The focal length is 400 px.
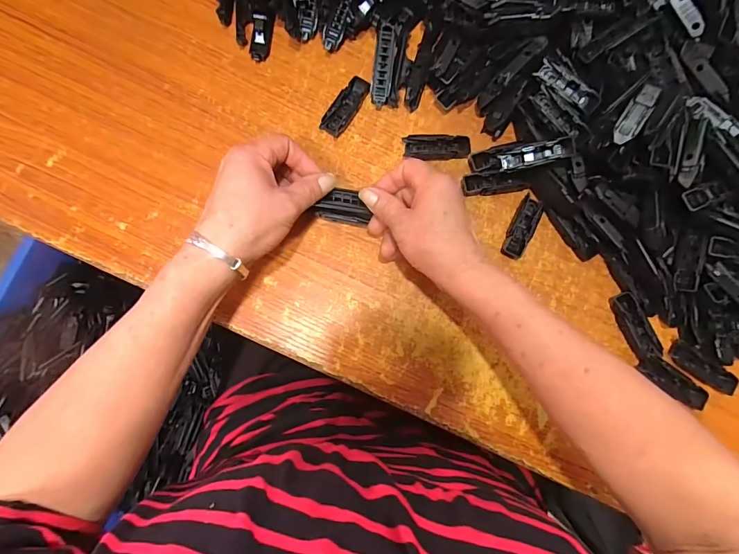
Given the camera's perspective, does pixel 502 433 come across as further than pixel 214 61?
No

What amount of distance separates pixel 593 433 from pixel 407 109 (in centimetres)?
33.1

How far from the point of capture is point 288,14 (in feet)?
1.291

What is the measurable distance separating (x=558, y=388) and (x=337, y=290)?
0.659 ft

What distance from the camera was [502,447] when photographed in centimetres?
36.2

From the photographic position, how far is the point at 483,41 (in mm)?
397

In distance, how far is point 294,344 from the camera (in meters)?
0.362

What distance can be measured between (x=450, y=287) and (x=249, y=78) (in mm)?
295

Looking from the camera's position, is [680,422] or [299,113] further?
[299,113]

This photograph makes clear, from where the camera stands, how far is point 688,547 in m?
0.231

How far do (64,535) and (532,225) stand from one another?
427 mm

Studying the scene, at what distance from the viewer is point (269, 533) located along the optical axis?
20.0cm

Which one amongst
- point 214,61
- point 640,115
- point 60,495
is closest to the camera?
point 60,495

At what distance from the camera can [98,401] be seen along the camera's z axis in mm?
250

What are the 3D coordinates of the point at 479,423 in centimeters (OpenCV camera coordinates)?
(10.1, 13.4, 36.4)

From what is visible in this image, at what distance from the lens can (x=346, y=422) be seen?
0.396 metres

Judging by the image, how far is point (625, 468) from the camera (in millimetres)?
248

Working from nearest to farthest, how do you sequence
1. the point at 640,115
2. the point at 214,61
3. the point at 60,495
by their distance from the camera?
the point at 60,495, the point at 640,115, the point at 214,61

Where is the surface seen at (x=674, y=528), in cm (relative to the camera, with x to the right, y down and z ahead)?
(17.9, 14.8, 23.3)

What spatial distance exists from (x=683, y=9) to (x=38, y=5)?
60.2 centimetres

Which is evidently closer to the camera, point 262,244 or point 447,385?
point 262,244

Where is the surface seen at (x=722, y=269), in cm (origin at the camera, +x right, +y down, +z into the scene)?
(31.8, -0.7, 35.8)

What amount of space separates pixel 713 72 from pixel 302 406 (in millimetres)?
499
